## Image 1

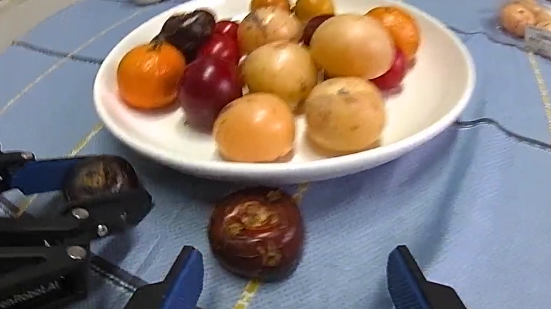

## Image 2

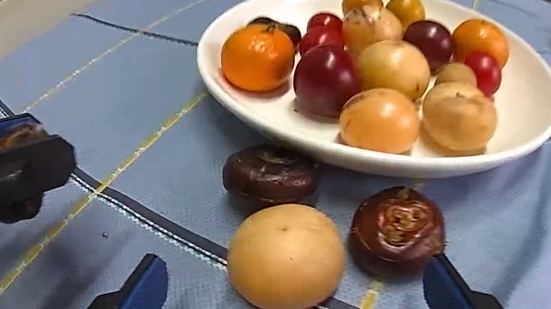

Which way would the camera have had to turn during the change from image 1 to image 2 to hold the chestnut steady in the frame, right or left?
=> right
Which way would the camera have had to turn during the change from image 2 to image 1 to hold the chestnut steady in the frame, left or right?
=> left
